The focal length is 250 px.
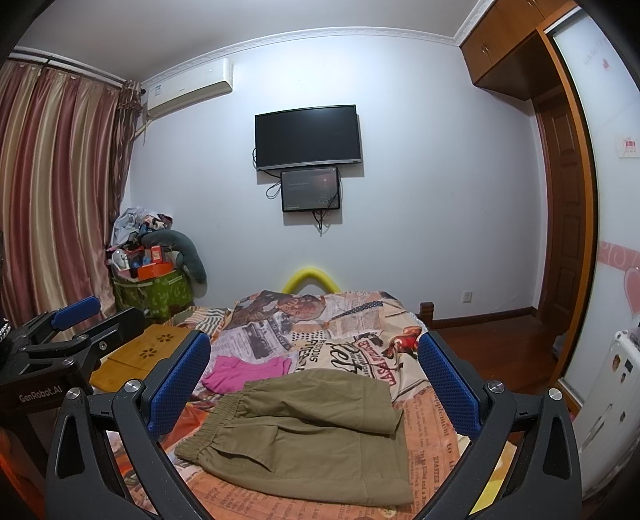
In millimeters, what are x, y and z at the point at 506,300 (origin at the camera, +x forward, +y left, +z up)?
(1703, -1731, -313)

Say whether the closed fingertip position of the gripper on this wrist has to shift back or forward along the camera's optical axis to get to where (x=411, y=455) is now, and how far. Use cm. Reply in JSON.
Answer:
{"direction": "forward", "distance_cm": 20.3}

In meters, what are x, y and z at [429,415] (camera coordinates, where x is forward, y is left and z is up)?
(0.419, -0.252, -0.325)

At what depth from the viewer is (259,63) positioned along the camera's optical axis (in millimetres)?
1480

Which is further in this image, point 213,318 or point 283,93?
point 283,93

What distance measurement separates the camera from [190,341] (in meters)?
0.098

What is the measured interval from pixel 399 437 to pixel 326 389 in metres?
0.190

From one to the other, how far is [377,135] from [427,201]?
598 millimetres

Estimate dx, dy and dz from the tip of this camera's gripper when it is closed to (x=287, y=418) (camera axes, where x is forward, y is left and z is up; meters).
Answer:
(0.284, 0.051, -0.262)

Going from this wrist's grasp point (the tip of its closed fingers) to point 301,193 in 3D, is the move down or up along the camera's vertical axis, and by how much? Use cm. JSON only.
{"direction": "up", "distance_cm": 52.5}

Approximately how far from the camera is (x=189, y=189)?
1.774 meters

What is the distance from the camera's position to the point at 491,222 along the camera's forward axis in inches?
61.97

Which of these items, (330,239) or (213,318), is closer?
(213,318)

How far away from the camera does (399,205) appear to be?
1638 mm

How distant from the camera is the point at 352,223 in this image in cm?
170.3

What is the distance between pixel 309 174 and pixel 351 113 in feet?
1.769

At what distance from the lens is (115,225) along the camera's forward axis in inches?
62.89

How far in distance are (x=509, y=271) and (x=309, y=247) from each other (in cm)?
174.0

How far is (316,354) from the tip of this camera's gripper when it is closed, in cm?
59.6

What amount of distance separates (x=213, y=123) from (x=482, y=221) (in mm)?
2278

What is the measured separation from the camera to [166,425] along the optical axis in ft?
0.212

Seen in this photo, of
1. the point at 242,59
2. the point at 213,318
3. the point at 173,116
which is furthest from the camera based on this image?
the point at 173,116

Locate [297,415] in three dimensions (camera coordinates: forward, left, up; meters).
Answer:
(0.421, 0.030, -0.295)

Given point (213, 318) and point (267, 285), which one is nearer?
point (213, 318)

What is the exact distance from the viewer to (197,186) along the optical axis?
1763 mm

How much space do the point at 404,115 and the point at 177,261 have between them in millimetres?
2018

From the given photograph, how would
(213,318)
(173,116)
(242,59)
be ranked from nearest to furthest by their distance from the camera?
1. (213,318)
2. (242,59)
3. (173,116)
